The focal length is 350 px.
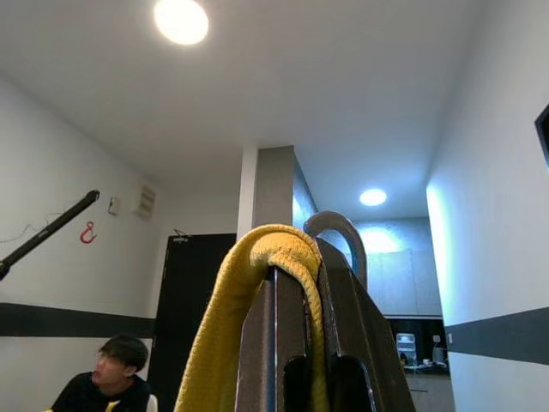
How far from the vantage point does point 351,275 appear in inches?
3.14

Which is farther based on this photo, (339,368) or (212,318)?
(212,318)

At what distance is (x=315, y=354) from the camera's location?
0.219ft

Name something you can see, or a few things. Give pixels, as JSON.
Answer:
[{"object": "black rod", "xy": [46, 233]}, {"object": "person", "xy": [107, 373]}, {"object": "red hook", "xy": [87, 232]}]

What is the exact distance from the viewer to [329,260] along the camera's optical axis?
0.083m

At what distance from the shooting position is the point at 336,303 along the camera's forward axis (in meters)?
0.072

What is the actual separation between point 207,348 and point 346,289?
0.037 meters

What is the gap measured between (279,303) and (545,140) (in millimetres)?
1273

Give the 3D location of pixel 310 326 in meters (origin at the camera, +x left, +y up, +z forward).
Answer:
(-0.008, -0.025, 0.070)

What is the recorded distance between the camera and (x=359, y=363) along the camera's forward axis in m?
0.063

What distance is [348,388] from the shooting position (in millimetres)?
64

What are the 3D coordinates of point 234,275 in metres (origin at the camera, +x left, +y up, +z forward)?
(0.010, -0.018, 0.089)

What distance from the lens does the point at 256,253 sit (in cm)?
8.6

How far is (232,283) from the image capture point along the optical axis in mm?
89

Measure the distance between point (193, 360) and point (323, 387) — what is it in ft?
0.112

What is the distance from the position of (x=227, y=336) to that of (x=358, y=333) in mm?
35
